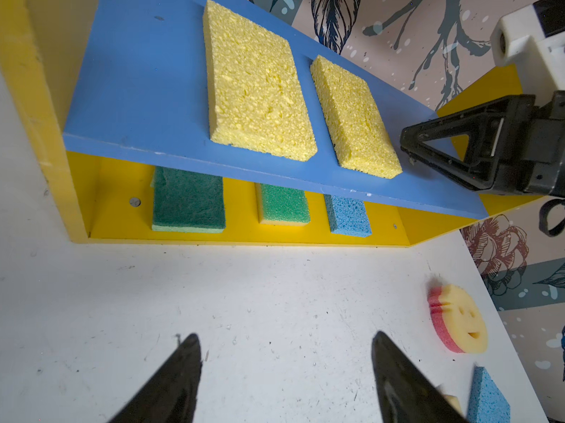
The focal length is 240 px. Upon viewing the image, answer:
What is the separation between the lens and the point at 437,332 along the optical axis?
0.419 metres

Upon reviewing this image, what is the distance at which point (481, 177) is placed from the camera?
0.624 ft

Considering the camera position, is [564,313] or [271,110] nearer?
[271,110]

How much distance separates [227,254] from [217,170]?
0.148m

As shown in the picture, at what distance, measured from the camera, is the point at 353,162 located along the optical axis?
0.208 m

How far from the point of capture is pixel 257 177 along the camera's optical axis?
0.544 ft

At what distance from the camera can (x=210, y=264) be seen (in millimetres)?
266

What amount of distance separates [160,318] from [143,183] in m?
0.126

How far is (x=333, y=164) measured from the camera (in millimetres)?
207

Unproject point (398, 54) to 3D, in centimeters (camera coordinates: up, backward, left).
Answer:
(33.4, -53.4, -26.4)

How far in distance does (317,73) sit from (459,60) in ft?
1.824

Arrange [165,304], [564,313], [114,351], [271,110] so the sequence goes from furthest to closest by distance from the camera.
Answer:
1. [564,313]
2. [165,304]
3. [114,351]
4. [271,110]

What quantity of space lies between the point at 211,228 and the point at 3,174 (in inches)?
6.90

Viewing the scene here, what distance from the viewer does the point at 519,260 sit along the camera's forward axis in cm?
58.8

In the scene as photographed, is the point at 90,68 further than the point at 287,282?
No

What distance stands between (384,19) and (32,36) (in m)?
0.564

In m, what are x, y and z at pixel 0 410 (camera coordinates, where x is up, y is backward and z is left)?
(-0.121, -0.160, 0.182)

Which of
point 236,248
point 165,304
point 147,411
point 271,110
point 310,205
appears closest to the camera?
point 147,411

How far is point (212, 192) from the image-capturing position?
0.871 ft

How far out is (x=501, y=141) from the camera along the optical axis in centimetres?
18.0

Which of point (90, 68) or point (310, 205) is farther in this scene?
point (310, 205)

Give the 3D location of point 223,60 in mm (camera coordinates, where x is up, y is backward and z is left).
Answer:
(97, -163, 40)

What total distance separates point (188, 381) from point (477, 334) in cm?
52.5
